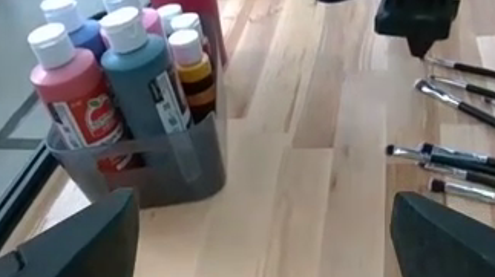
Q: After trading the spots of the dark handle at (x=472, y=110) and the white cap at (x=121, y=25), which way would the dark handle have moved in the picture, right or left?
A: left
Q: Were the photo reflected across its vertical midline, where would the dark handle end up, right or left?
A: left
